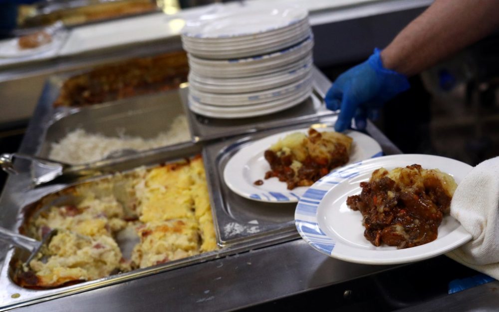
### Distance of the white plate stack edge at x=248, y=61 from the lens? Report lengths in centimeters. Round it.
Close to 139 cm.

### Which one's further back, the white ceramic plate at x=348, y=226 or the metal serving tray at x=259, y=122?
The metal serving tray is farther.

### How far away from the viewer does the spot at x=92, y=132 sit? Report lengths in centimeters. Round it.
It's about 170 cm away.

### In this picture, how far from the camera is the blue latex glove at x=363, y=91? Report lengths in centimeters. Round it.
About 131 cm.

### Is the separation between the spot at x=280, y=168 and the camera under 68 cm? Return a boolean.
False

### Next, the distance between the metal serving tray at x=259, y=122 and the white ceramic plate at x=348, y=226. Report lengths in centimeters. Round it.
Close to 48 cm.

